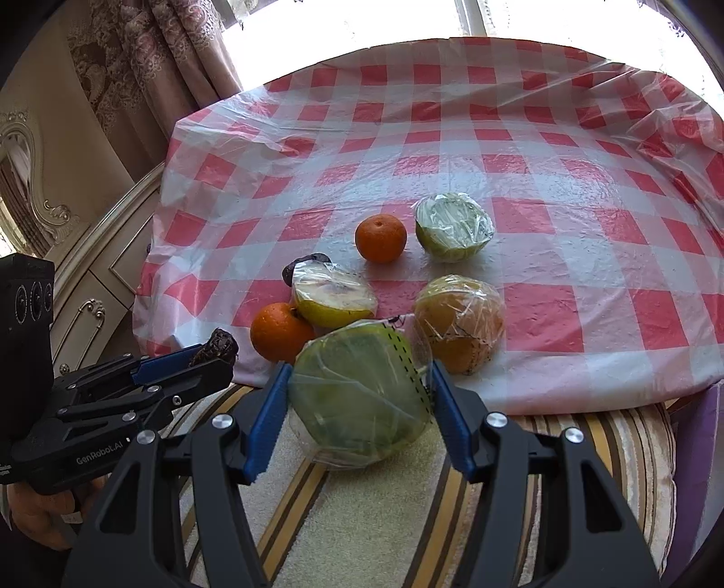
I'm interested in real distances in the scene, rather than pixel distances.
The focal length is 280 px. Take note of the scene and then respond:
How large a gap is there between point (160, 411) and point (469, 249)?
20.6 centimetres

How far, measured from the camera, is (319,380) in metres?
0.108

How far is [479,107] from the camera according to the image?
0.403 meters

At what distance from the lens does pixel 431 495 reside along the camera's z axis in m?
0.099

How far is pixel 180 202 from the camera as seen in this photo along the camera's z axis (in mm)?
355

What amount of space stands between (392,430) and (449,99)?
0.548 metres

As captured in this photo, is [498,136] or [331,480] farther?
[498,136]

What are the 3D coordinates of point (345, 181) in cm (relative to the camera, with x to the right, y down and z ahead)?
(-2.0, -15.3, 34.3)

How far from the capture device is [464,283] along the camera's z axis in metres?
0.157

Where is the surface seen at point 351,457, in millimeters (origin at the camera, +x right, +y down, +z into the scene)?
(-4, 68, 104)

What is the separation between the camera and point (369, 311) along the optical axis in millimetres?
176

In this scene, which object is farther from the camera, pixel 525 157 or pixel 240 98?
pixel 240 98

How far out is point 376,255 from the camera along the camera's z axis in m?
0.215

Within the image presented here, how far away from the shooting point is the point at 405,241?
21.6 centimetres

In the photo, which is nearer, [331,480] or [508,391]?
[331,480]

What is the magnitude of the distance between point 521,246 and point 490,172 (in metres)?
0.129

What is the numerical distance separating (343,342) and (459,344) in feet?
0.225
